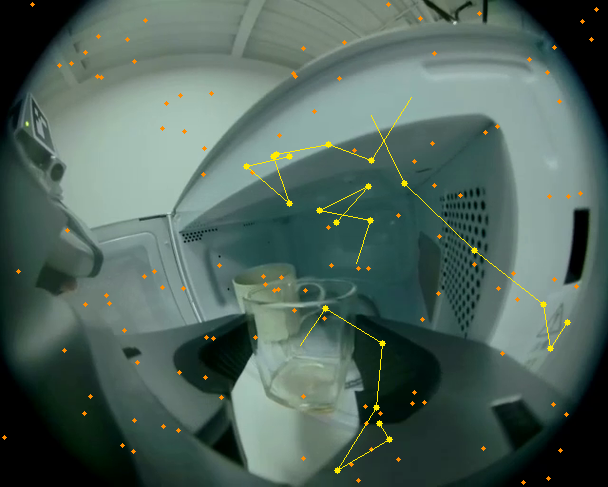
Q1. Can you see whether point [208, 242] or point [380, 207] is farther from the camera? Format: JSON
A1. {"answer": "point [380, 207]"}

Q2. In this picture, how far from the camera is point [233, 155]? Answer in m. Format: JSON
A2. {"answer_m": 0.061}

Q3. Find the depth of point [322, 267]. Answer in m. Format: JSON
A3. {"answer_m": 0.352}

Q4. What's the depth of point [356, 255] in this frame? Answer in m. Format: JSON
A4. {"answer_m": 0.301}

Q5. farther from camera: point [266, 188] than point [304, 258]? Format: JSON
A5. {"answer": false}

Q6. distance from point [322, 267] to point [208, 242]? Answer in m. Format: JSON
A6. {"answer_m": 0.256}

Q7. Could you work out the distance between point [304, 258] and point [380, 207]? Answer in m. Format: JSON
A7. {"answer_m": 0.221}

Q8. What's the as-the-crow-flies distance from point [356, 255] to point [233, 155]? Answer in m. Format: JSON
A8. {"answer_m": 0.292}

